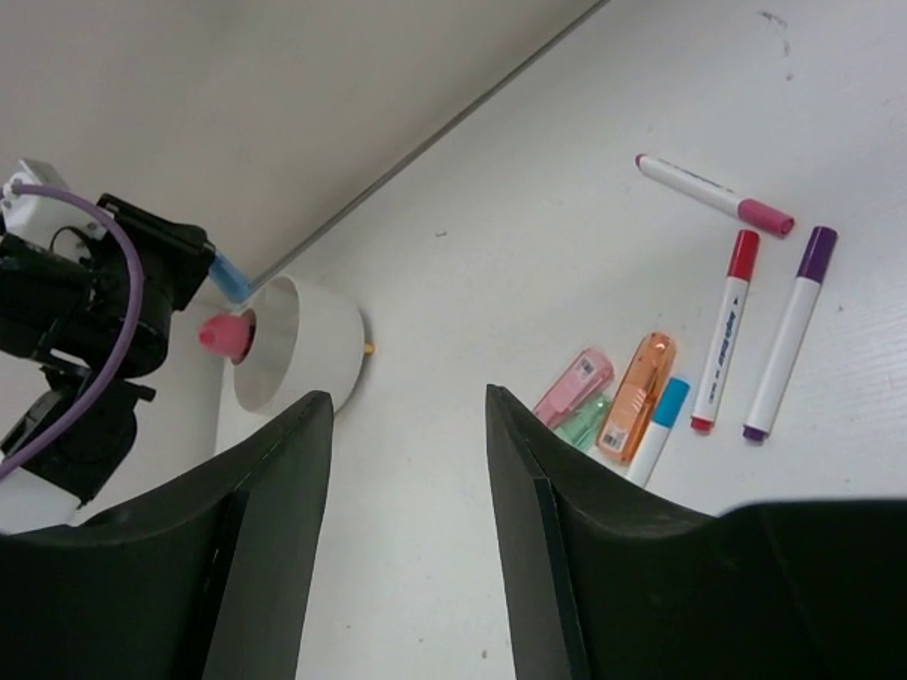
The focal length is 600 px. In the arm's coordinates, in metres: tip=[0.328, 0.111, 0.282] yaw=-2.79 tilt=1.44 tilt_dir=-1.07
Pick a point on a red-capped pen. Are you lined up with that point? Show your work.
Red-capped pen: at (727, 327)
Spot straight below the gripper: (805, 515)
Error right in the picture ≈ -0.009 m
Error up in the picture ≈ 0.109 m
Picture right, in the arm's axes = (cos(yaw), sin(yaw)) = (cos(-2.79), sin(-2.79)) = (-0.939, -0.344)
Picture up, in the arm's axes = (-sin(yaw), cos(yaw)) = (0.344, -0.939)
Move = error right × picture right + error up × picture up = -0.009 × (-0.939, -0.344) + 0.109 × (0.344, -0.939) = (0.046, -0.099) m
Goal = tip + move = (0.328, 0.111) + (0.046, -0.099) = (0.374, 0.012) m
Length of the move = √(0.046² + (-0.099)²) = 0.109 m
Lined up (within 0.02 m)? 0.109 ≥ 0.02, so no
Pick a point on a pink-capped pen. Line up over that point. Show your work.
Pink-capped pen: at (715, 195)
Spot straight below the gripper: (805, 515)
Error right in the picture ≈ 0.007 m (measured parallel to the ground, though from here the point appears left of the landing spot)
Error up in the picture ≈ 0.194 m
Picture right, in the arm's axes = (cos(yaw), sin(yaw)) = (cos(-2.79), sin(-2.79)) = (-0.939, -0.344)
Picture up, in the arm's axes = (-sin(yaw), cos(yaw)) = (0.344, -0.939)
Move = error right × picture right + error up × picture up = 0.007 × (-0.939, -0.344) + 0.194 × (0.344, -0.939) = (0.060, -0.185) m
Goal = tip + move = (0.328, 0.111) + (0.060, -0.185) = (0.388, -0.074) m
Length of the move = √(0.060² + (-0.185)²) = 0.194 m
Lined up to begin with (within 0.02 m)? 0.194 ≥ 0.02, so no
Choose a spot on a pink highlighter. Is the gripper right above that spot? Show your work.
Pink highlighter: at (574, 385)
Spot straight below the gripper: (805, 515)
Error right in the picture ≈ -0.117 m
Error up in the picture ≈ 0.105 m
Picture right, in the arm's axes = (cos(yaw), sin(yaw)) = (cos(-2.79), sin(-2.79)) = (-0.939, -0.344)
Picture up, in the arm's axes = (-sin(yaw), cos(yaw)) = (0.344, -0.939)
Move = error right × picture right + error up × picture up = -0.117 × (-0.939, -0.344) + 0.105 × (0.344, -0.939) = (0.146, -0.058) m
Goal = tip + move = (0.328, 0.111) + (0.146, -0.058) = (0.474, 0.053) m
Length of the move = √(0.146² + (-0.058)²) = 0.157 m
Lined up (within 0.02 m)? 0.157 ≥ 0.02, so no
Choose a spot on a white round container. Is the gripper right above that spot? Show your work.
White round container: at (307, 353)
Spot straight below the gripper: (805, 515)
Error right in the picture ≈ -0.361 m
Error up in the picture ≈ 0.195 m
Picture right, in the arm's axes = (cos(yaw), sin(yaw)) = (cos(-2.79), sin(-2.79)) = (-0.939, -0.344)
Picture up, in the arm's axes = (-sin(yaw), cos(yaw)) = (0.344, -0.939)
Move = error right × picture right + error up × picture up = -0.361 × (-0.939, -0.344) + 0.195 × (0.344, -0.939) = (0.406, -0.059) m
Goal = tip + move = (0.328, 0.111) + (0.406, -0.059) = (0.734, 0.052) m
Length of the move = √(0.406² + (-0.059)²) = 0.410 m
Lined up (within 0.02 m)? 0.410 ≥ 0.02, so no
